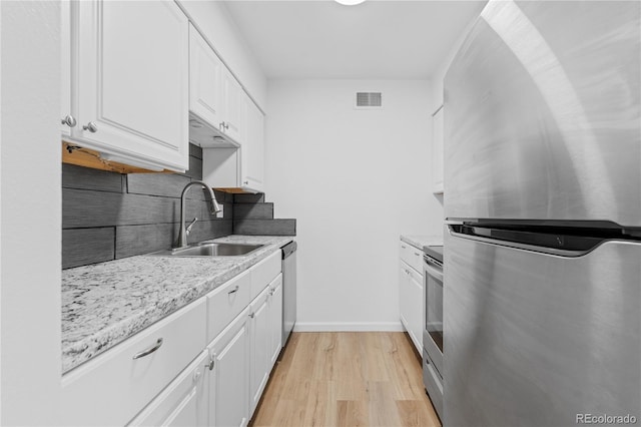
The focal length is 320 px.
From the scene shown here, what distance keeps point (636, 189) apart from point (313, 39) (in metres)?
2.53

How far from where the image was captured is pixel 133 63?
1.12m

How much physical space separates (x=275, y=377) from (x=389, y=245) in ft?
5.35

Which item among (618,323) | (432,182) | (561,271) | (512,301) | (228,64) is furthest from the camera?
(432,182)

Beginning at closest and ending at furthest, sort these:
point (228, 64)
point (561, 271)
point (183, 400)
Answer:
1. point (561, 271)
2. point (183, 400)
3. point (228, 64)

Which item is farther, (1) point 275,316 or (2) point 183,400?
(1) point 275,316

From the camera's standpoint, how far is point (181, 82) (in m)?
1.46

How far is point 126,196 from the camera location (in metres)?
1.58

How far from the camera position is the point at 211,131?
1972mm

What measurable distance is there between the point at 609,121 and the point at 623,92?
0.11 ft

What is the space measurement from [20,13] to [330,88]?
3115 millimetres

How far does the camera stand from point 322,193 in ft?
10.7

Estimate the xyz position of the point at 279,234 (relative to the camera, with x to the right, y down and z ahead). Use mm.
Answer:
(-408, 206, 3223)

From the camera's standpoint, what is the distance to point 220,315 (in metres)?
1.21

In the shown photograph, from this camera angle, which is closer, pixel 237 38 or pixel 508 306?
pixel 508 306

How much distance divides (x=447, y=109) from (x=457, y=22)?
1700mm

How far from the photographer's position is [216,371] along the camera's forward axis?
118cm

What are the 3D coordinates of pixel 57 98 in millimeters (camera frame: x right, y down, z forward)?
(-309, -135, 377)

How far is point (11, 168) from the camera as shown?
0.32 meters

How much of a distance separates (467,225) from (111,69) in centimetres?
116

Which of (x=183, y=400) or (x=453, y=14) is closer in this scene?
(x=183, y=400)

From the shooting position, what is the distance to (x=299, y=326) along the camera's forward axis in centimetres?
320

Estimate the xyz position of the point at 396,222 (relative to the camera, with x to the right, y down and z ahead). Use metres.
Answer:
(0.76, 0.09, 3.23)
